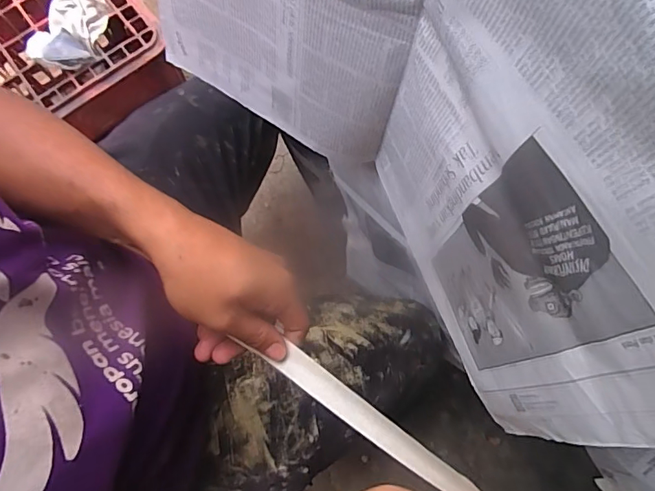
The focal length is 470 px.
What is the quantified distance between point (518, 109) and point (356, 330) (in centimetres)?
39.6

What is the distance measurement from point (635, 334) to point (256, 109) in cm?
41.4

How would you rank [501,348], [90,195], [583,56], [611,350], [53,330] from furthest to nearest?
[501,348] > [90,195] > [53,330] > [611,350] > [583,56]

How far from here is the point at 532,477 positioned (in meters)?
0.832

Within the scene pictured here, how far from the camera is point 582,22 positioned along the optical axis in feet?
0.664

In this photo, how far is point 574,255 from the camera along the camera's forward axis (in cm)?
25.8

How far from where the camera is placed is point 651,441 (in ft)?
0.841

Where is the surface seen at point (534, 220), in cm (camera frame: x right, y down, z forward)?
(11.9, -1.5, 27.4)

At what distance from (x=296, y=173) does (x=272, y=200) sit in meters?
0.075

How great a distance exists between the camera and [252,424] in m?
0.529

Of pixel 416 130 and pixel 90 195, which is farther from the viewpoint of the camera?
pixel 416 130

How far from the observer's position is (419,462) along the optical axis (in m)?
0.354

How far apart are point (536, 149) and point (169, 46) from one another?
1.437 feet

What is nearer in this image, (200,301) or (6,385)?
(6,385)

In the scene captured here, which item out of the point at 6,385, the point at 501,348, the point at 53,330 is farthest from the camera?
the point at 501,348

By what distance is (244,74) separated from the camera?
494mm

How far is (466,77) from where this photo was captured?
281mm

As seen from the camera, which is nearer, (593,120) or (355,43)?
(593,120)

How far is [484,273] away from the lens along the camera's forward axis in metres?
0.350

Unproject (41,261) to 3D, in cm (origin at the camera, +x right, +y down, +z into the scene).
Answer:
(-18.4, 1.0, 29.3)

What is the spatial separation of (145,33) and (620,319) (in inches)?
30.52

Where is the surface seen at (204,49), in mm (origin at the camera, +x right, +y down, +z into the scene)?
(-136, -216, 500)

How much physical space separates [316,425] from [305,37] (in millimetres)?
409
